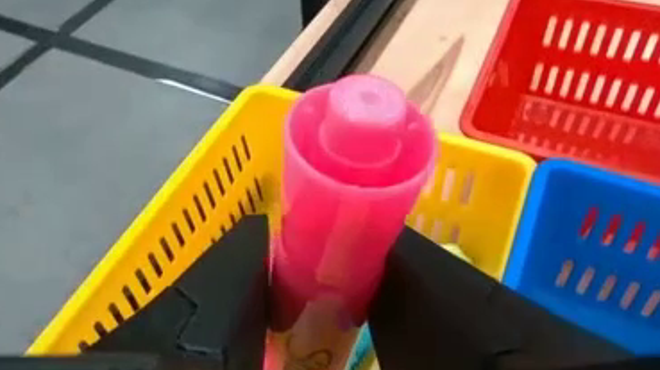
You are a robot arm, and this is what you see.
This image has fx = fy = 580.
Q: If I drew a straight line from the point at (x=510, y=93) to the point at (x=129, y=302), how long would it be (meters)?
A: Roughly 0.20 m in a straight line.
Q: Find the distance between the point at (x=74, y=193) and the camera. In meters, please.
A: That's 1.36 m.
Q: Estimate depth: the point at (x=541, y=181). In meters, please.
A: Looks like 0.19 m.
